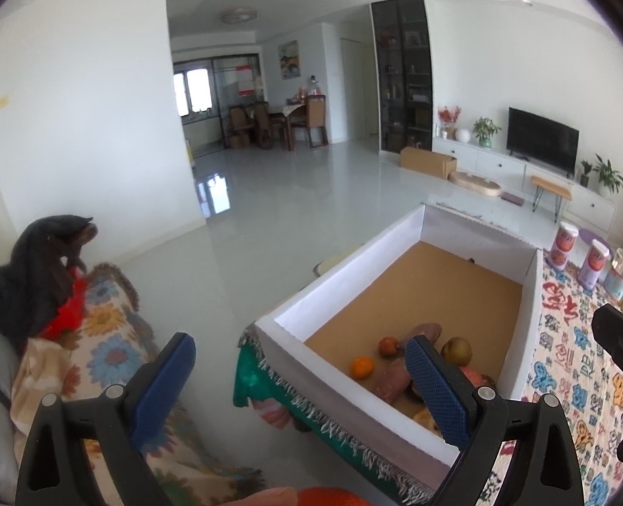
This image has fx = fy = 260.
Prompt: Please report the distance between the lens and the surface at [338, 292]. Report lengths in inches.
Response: It's about 16.4 in away.

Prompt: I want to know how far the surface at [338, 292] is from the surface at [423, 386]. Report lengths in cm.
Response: Around 32.9 cm.

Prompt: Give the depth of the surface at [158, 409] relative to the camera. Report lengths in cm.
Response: 6.3 cm, roughly.

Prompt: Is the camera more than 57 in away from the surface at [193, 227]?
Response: yes

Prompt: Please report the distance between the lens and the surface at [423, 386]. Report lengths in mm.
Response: The depth is 88 mm.

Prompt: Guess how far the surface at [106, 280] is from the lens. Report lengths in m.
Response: 0.687 m, roughly.

